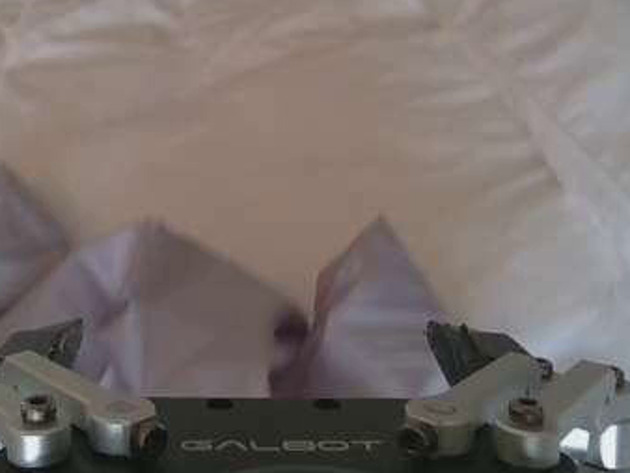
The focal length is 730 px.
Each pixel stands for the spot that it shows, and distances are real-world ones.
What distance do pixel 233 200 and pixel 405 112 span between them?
0.163 meters

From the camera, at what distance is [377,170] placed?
0.582 meters

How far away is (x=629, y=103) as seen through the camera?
0.495m

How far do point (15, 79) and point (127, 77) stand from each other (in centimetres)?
21.8

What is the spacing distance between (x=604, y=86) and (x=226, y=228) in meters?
0.292

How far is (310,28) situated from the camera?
30.90 inches

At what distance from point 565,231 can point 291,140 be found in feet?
0.833

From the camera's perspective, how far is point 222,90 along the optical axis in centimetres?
74.8

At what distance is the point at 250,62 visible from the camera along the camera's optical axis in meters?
0.772

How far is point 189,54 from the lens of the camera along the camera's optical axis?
2.791 ft

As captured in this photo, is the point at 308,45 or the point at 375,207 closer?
the point at 375,207

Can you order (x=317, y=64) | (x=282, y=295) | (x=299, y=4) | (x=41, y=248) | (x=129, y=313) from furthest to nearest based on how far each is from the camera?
(x=299, y=4), (x=317, y=64), (x=41, y=248), (x=282, y=295), (x=129, y=313)

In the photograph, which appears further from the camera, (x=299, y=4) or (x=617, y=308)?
(x=299, y=4)

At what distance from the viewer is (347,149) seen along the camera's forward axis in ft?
2.005

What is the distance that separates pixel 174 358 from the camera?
0.404 meters

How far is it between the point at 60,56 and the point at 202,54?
265 mm

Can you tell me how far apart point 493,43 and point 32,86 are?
59.5 centimetres

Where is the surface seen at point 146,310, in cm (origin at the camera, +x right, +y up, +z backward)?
(-9.8, -4.3, -42.1)

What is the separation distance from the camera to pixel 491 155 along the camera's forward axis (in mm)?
559

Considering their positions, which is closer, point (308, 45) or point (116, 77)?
point (308, 45)

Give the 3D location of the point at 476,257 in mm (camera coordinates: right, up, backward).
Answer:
(101, -12, -485)

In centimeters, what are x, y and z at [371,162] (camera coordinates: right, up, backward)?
(4.4, 5.9, -58.9)

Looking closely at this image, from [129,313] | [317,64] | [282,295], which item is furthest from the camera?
[317,64]
